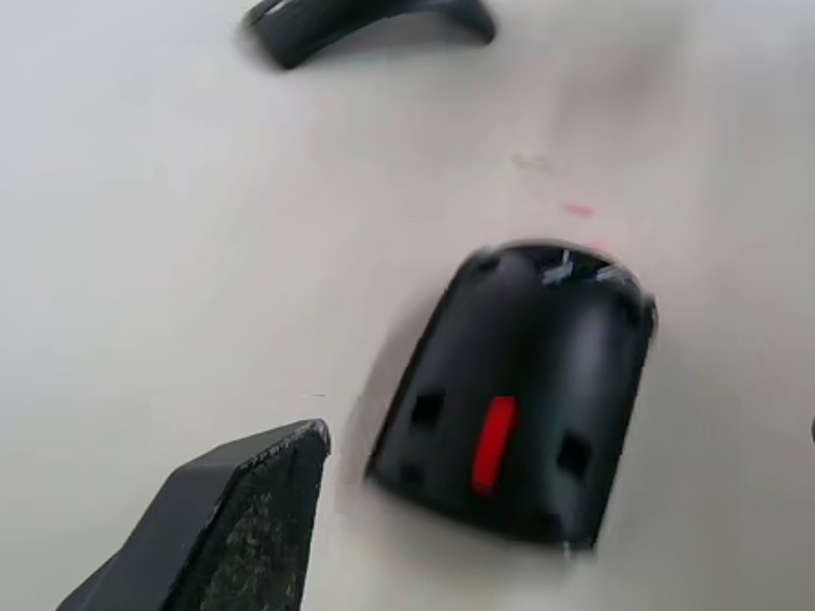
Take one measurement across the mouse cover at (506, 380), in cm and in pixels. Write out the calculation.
Actual span ≈ 5.8 cm
Edges: (415, 352), (628, 419)
Span in the image = sqrt((628 - 415)^2 + (419 - 352)^2) = 223 px
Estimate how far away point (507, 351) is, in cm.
17.8
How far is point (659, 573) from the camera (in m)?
0.17
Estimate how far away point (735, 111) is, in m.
0.31
